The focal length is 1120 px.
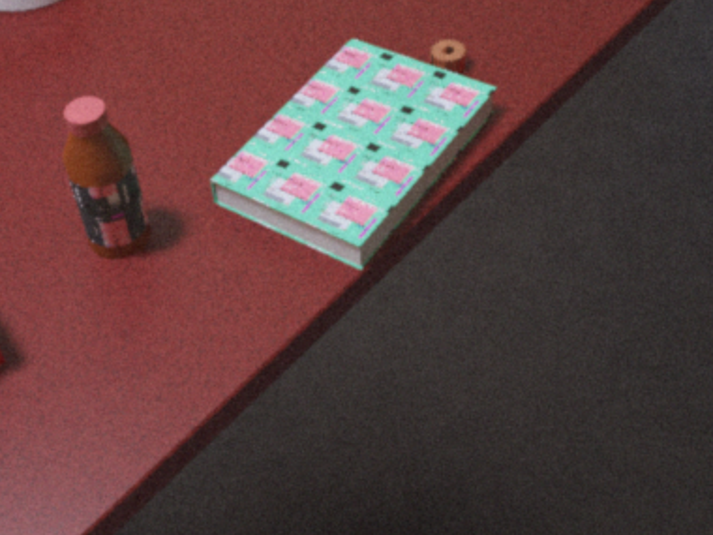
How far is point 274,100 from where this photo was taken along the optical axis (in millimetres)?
1002

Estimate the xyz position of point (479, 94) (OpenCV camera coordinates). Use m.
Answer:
(0.101, -0.144, 0.952)

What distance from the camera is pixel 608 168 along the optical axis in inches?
86.35

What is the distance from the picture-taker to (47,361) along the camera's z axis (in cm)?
81.6

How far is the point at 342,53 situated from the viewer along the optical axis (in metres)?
0.998

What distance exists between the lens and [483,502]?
1.731m

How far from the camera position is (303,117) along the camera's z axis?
94.4 cm

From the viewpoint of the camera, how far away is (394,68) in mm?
981

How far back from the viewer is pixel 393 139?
0.920 meters

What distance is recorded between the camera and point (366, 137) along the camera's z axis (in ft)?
3.029
